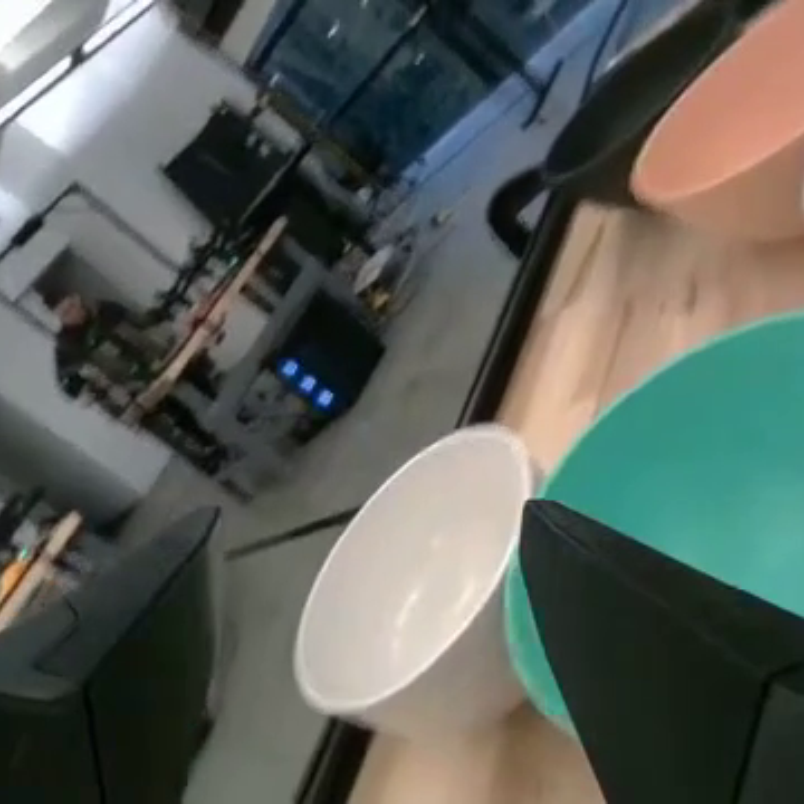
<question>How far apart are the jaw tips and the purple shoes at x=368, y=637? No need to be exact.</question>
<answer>I don't see the purple shoes anywhere in the frame.</answer>
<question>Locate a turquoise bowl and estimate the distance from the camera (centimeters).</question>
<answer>x=787, y=492, 25 cm</answer>
